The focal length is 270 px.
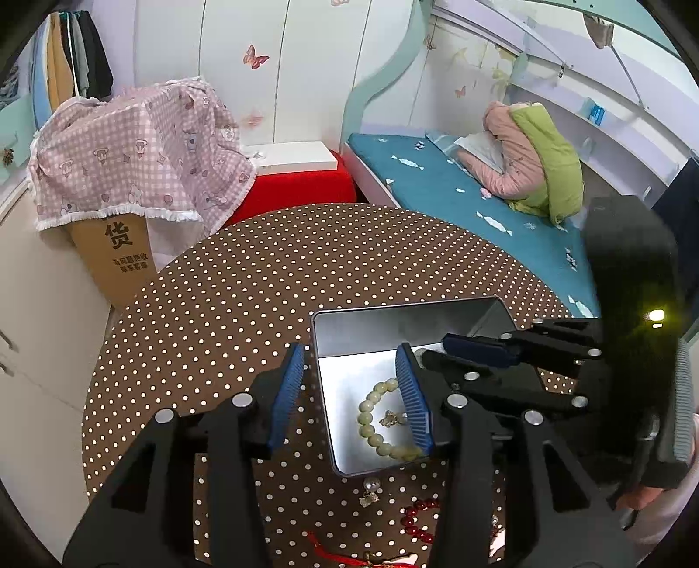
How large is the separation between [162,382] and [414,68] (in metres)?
1.665

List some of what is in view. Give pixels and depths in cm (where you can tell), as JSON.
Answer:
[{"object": "pearl earring", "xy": [371, 490], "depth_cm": 13.7}, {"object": "bed", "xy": [458, 206], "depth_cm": 98.0}, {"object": "pale green bead bracelet", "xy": [367, 418]}, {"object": "red bead bracelet", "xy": [414, 520]}, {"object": "red stool", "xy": [293, 188], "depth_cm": 113.8}, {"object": "silver metal tin", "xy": [392, 319], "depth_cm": 17.4}]

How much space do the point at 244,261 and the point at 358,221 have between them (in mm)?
150

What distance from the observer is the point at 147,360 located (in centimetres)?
17.2

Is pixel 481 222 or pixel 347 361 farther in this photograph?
pixel 481 222

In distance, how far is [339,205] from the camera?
1.151ft

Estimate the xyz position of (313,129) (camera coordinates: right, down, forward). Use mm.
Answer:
(-193, -830, 1277)

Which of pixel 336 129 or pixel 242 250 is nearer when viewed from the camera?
pixel 242 250

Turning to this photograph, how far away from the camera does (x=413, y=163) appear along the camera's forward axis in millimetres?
1185

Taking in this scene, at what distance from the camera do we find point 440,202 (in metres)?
0.970

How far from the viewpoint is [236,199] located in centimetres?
104.0

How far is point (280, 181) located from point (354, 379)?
107.6cm

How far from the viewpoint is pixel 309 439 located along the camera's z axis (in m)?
0.161

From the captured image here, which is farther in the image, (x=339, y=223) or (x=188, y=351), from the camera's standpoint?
(x=339, y=223)

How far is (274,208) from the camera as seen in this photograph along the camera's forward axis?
1172mm

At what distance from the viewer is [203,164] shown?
2.925ft

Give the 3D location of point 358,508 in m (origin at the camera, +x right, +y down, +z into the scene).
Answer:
(0.006, 0.150, 0.130)

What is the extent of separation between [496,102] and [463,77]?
1.134 ft
